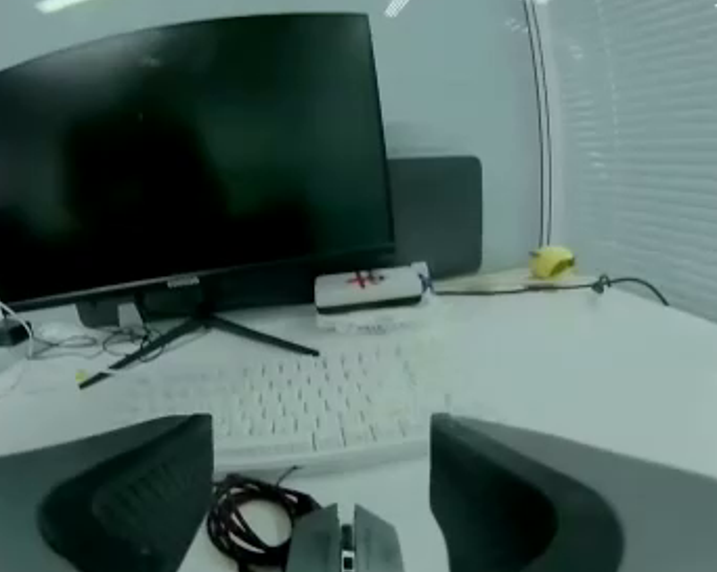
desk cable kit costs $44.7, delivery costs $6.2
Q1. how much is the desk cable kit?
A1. the desk cable kit costs $44.7.

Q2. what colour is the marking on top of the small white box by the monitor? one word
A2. red

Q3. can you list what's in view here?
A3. there's a monitor on a stand, a white keyboard, a white box, a small yellow object, some cables, window blinds and the gripper's jaws.

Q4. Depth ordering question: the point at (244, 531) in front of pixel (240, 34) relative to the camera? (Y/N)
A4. Y

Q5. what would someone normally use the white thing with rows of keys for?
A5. it's used for typing on a computer.

